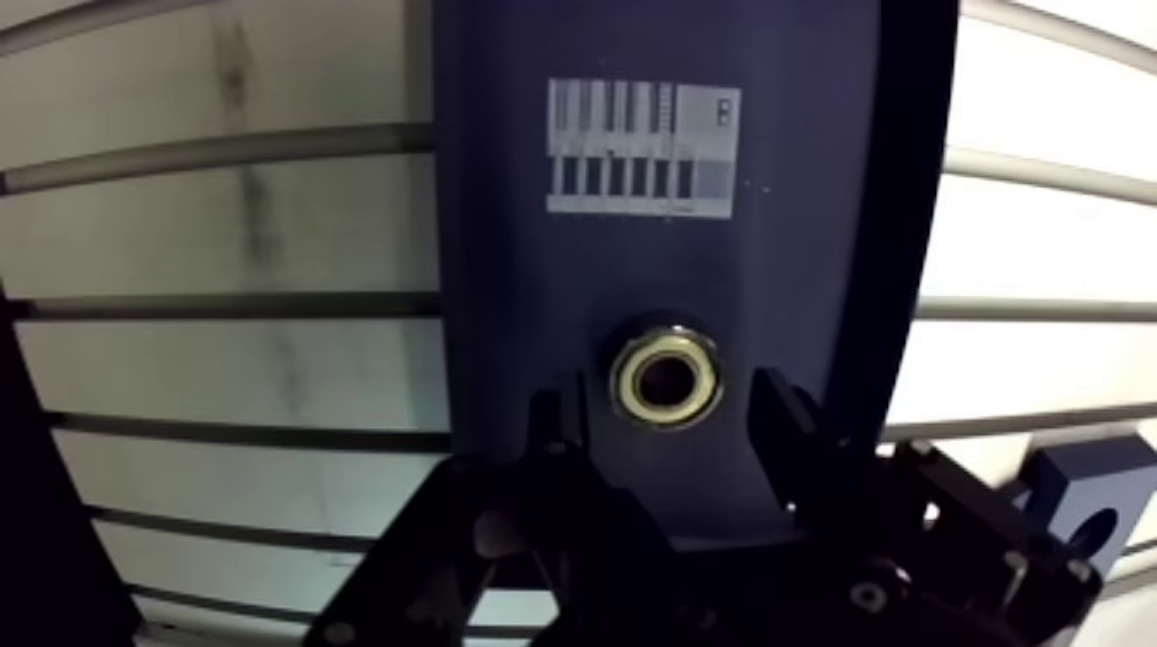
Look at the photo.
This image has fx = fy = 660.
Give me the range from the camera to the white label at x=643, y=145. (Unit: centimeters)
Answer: Approximately 16.6 centimeters.
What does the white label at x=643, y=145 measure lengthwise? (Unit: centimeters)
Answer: Approximately 5.1 centimeters.
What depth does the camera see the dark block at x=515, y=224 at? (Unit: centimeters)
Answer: Approximately 17.6 centimeters.
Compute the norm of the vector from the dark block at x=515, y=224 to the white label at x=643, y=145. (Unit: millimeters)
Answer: Approximately 40 millimeters.
